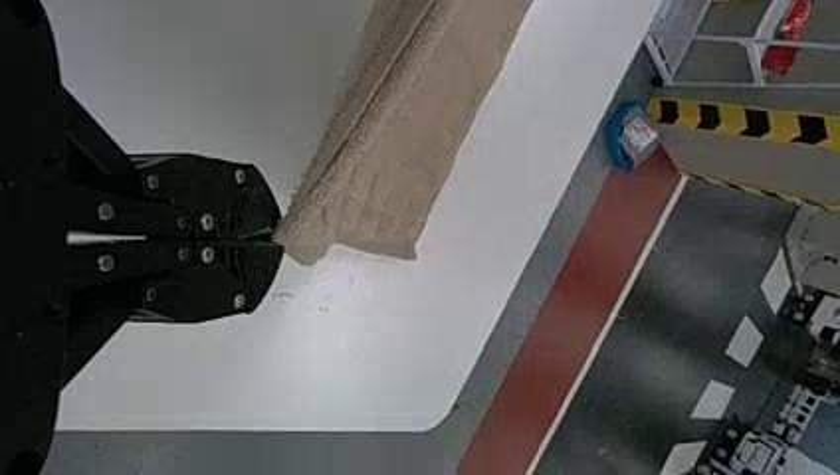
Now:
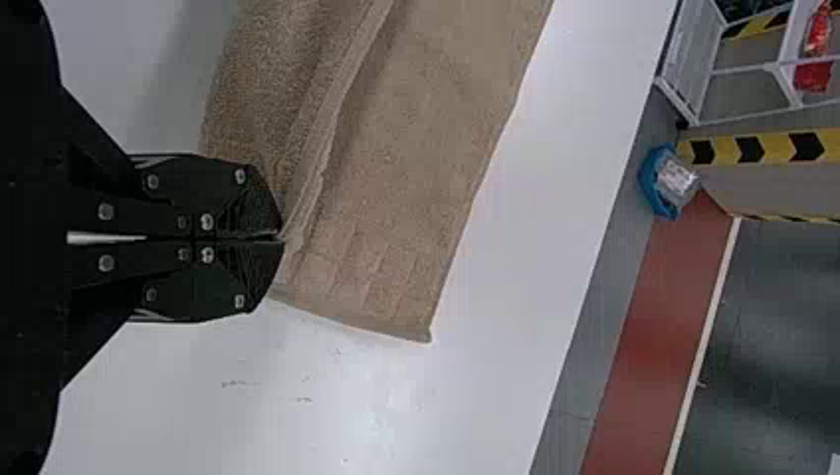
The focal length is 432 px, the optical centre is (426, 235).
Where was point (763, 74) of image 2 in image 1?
[738, 47]
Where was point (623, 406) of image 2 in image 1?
[551, 329]
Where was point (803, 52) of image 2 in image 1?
[778, 32]
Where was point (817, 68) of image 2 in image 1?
[785, 51]
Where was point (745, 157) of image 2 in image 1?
[703, 123]
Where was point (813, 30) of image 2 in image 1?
[793, 11]
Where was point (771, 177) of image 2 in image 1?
[721, 145]
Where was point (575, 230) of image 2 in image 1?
[535, 199]
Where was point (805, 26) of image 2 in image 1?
[787, 6]
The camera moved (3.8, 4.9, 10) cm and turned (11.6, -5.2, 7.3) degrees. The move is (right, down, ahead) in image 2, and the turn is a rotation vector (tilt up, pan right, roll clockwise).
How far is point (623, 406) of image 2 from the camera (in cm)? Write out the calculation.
In image 1: (551, 329)
Lens distortion: small
With the camera's turn undone = (551, 329) rotated by (-11.6, 5.2, -7.3) degrees = (623, 409)
Shift in y = 409 - 406 = 3 px, too small to triangulate
Depth by eye ≈ 205.8 cm
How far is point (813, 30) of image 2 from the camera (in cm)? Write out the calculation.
In image 1: (793, 11)
Lens distortion: small
With the camera's turn undone = (793, 11) rotated by (-11.6, 5.2, -7.3) degrees = (800, 55)
Shift in y = 55 - 30 = 25 px
Pixels from centre = 55 - 235 = -180 px
Depth = (focal length × move down - pixels from centre × move ahead) / shift = (432 × 4.9 - (-180) × 10) / 25 = (2116.8 - (-1800)) / 25 = 3916.8 / 25 = 156.7 cm
